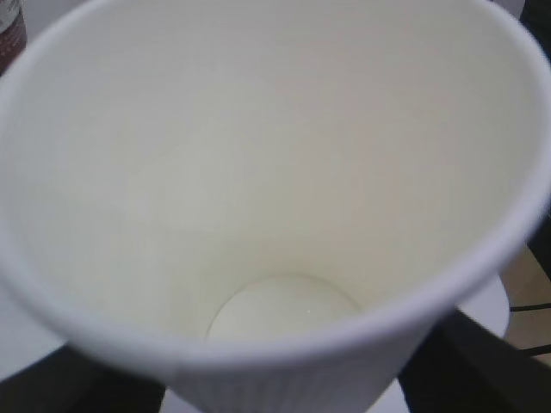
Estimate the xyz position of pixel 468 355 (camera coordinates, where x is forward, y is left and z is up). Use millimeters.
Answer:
(74, -33, -28)

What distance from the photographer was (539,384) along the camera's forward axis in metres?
0.067

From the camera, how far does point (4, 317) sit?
0.246m

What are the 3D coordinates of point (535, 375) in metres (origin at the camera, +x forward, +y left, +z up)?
(0.069, -0.042, -0.030)

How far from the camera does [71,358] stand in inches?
2.96

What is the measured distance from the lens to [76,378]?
0.229 ft

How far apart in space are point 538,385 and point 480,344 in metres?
0.011

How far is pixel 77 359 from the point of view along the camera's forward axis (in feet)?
0.246

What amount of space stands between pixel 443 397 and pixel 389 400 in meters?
0.143

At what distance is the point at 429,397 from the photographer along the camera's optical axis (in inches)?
3.55

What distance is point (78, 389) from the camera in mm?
67

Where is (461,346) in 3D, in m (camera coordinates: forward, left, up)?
(0.076, -0.033, -0.028)

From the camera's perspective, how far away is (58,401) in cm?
6.4

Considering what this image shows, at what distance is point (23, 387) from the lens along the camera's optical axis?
6.7 cm
